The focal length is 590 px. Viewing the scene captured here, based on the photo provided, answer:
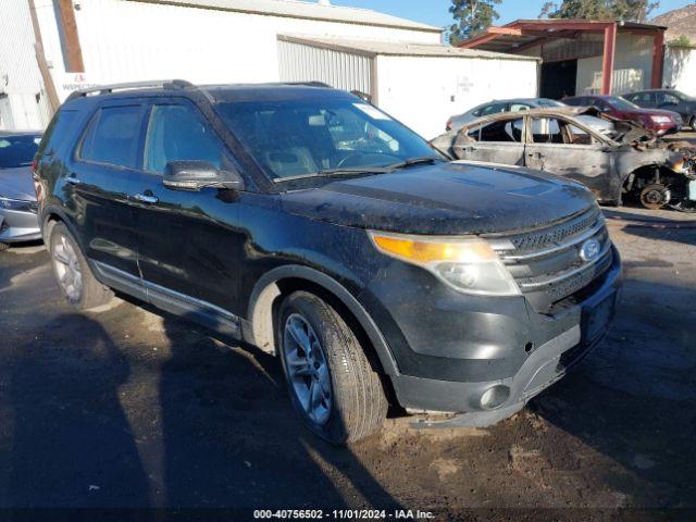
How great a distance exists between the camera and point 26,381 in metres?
4.04

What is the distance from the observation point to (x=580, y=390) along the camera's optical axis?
3.54 m

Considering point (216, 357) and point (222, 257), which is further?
point (216, 357)

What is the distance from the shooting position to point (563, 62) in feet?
111

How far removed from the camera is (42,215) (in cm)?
538

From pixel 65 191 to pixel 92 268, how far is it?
672 mm

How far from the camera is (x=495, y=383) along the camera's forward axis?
8.46ft

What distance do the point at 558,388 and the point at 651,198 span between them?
237 inches

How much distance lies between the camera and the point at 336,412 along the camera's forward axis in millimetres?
2928

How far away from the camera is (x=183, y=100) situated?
3758mm

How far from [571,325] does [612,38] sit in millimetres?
28428

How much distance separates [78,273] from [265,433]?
9.39 feet

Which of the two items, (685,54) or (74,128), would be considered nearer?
(74,128)

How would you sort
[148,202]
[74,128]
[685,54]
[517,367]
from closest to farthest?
[517,367], [148,202], [74,128], [685,54]

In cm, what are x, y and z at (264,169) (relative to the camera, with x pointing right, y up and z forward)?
(-47, 52, 328)

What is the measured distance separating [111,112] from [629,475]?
4.21 m

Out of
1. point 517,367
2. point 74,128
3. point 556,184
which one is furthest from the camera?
point 74,128

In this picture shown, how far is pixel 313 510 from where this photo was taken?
2.65m

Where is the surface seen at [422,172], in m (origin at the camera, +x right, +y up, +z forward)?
(0.44, 0.52, 3.47)

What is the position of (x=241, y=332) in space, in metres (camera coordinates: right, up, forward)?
(-0.62, -0.42, 3.44)

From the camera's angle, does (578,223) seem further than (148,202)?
No

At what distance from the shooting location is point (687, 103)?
2275 cm

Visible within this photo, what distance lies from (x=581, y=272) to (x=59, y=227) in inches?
176
